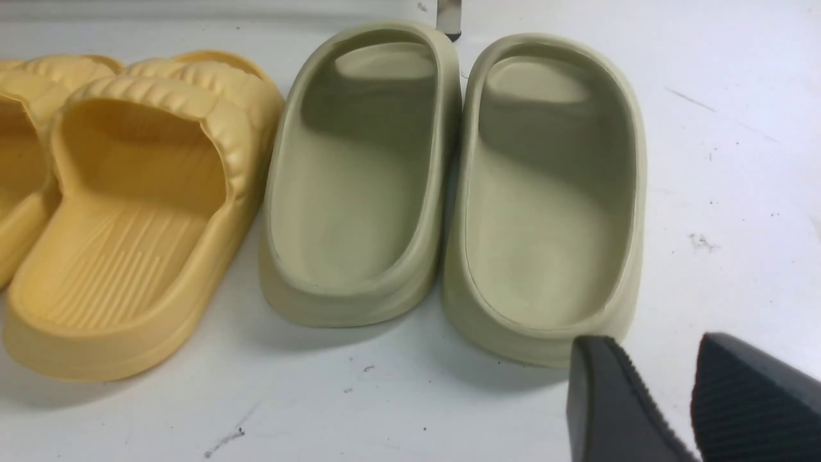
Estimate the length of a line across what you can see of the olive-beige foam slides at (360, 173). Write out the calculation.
True size ≈ 9.1 cm
Opposite edges: (272, 160), (442, 186)
Size in pixels = sqrt((442 - 272)^2 + (186 - 160)^2) = 172 px
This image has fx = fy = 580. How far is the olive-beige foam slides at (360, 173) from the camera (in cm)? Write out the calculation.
Distance from the camera = focal length * true size / size in pixels = 580 * 9.1 / 172 = 30.7 cm
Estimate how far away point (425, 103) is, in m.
0.341
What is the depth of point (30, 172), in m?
0.338
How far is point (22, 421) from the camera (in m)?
0.272
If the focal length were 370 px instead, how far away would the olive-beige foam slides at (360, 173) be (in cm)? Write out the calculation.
Distance from the camera = focal length * true size / size in pixels = 370 * 9.1 / 172 = 19.6 cm
